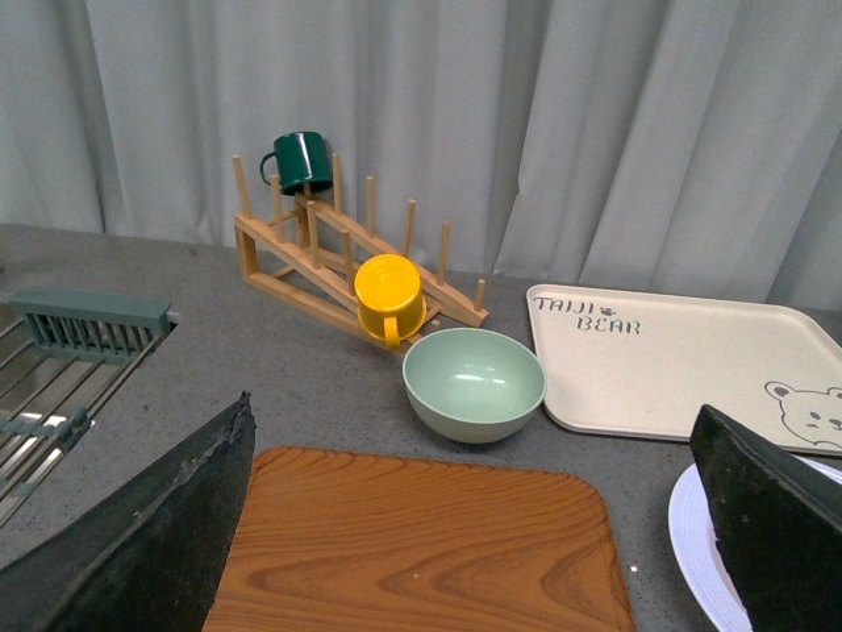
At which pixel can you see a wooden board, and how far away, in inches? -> (421, 554), 15.1 inches
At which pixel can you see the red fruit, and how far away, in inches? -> I can't spot any red fruit.
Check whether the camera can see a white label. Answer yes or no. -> no
